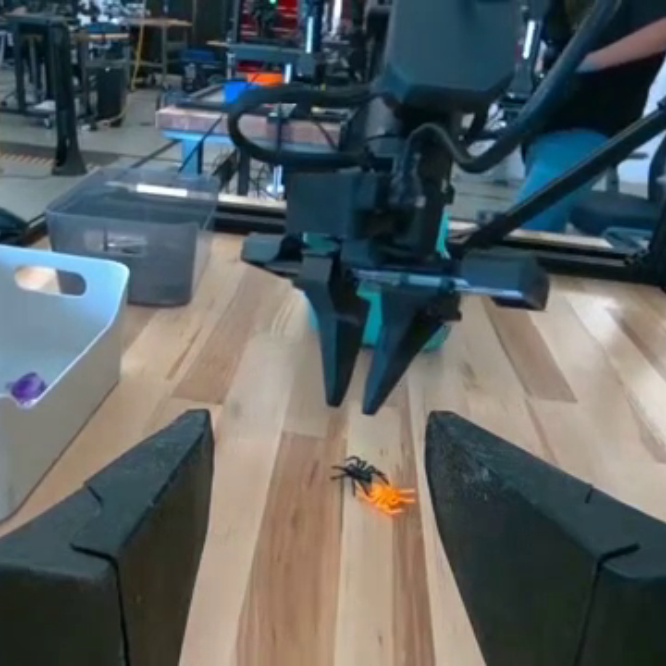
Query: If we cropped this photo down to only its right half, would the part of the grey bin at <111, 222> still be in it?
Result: no
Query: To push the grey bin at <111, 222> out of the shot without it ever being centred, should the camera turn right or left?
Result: right
